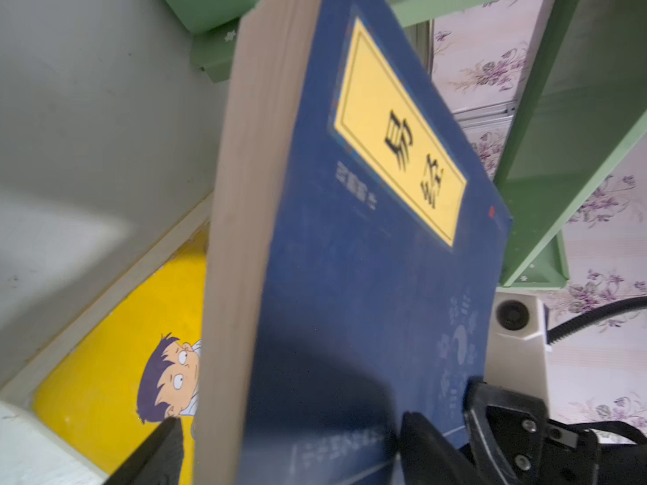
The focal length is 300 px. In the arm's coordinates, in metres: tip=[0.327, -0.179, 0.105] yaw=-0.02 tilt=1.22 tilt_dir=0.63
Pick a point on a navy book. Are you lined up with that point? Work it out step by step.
Navy book: at (386, 248)
Where the gripper would land if lowered straight down: (291, 432)
Error right in the picture ~ 0.003 m
Error up in the picture ~ 0.053 m
Picture right, in the arm's axes = (cos(yaw), sin(yaw)) = (cos(-0.02), sin(-0.02)) = (1.000, -0.020)
Picture up, in the arm's axes = (-sin(yaw), cos(yaw)) = (0.020, 1.000)
Move = error right * picture right + error up * picture up = 0.003 * (1.000, -0.020) + 0.053 * (0.020, 1.000) = (0.004, 0.053) m
Goal = tip + move = (0.327, -0.179) + (0.004, 0.053) = (0.331, -0.126) m
Length of the move = sqrt(0.004**2 + 0.053**2) = 0.053 m
Lined up (within 0.02 m)? 0.053 >= 0.02, so no
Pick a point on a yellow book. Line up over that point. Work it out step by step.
Yellow book: at (124, 382)
Where the gripper would land if lowered straight down: (291, 432)
Error right in the picture ~ 0.004 m
Error up in the picture ~ 0.006 m
Picture right, in the arm's axes = (cos(yaw), sin(yaw)) = (cos(-0.02), sin(-0.02)) = (1.000, -0.020)
Picture up, in the arm's axes = (-sin(yaw), cos(yaw)) = (0.020, 1.000)
Move = error right * picture right + error up * picture up = 0.004 * (1.000, -0.020) + 0.006 * (0.020, 1.000) = (0.004, 0.006) m
Goal = tip + move = (0.327, -0.179) + (0.004, 0.006) = (0.331, -0.173) m
Length of the move = sqrt(0.004**2 + 0.006**2) = 0.007 m
Already lined up (within 0.02 m)? 0.007 < 0.02, so yes
